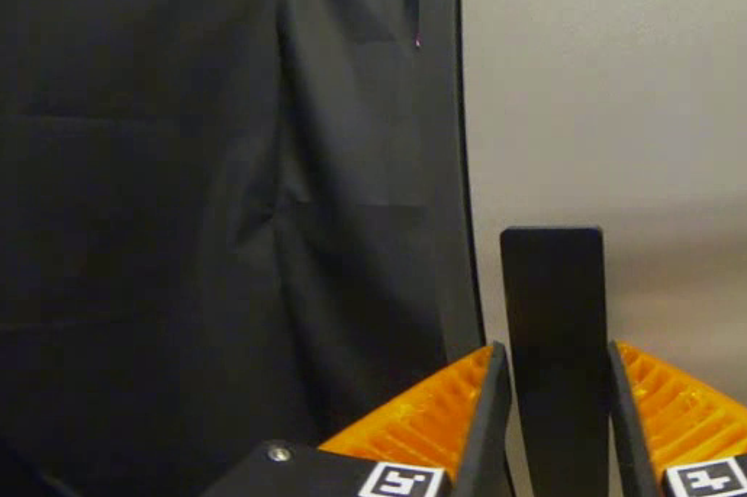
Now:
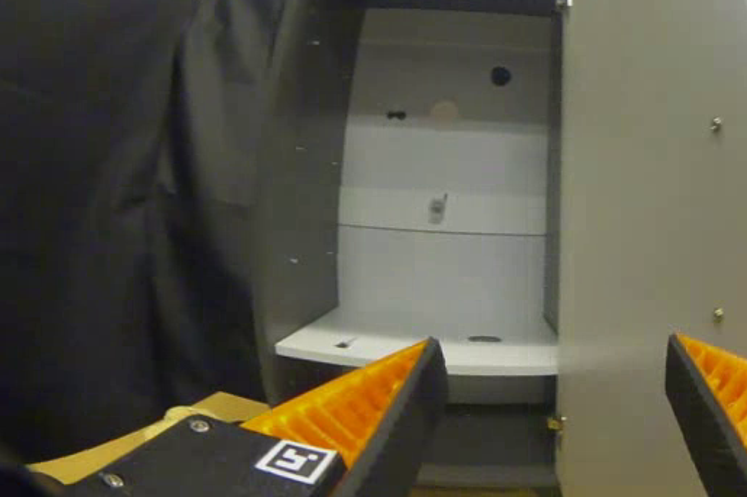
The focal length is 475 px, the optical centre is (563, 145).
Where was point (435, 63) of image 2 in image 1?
out of view
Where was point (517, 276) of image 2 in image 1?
hidden
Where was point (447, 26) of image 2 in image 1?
out of view
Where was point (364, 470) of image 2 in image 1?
on the gripper
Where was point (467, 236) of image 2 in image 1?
hidden
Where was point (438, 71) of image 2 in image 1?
out of view
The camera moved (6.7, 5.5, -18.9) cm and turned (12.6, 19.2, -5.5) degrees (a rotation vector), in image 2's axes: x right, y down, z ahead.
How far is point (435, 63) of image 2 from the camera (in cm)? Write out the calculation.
Match in image 1: out of view, so can't triangulate
Depth by eye ≈ 81.7 cm
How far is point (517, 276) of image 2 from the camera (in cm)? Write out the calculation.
Match in image 1: hidden, so can't triangulate
Depth by eye ≈ 74.6 cm
